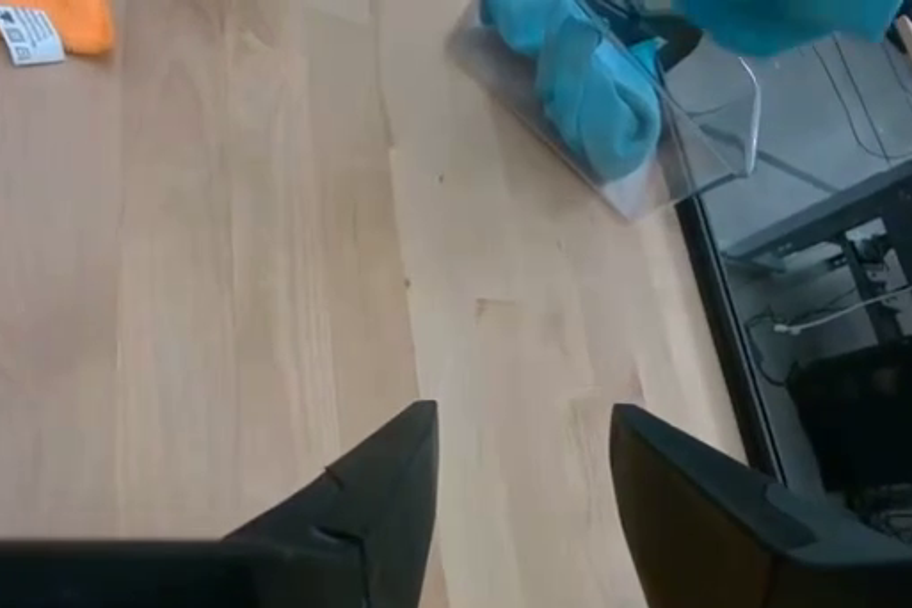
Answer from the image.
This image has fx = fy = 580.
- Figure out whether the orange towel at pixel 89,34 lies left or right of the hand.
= left
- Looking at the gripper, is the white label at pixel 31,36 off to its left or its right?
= left
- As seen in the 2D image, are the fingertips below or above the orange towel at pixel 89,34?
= below
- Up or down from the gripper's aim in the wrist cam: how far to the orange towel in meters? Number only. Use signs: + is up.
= 0.087
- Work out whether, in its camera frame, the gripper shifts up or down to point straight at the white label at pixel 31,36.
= up
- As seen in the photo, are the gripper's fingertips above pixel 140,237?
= no
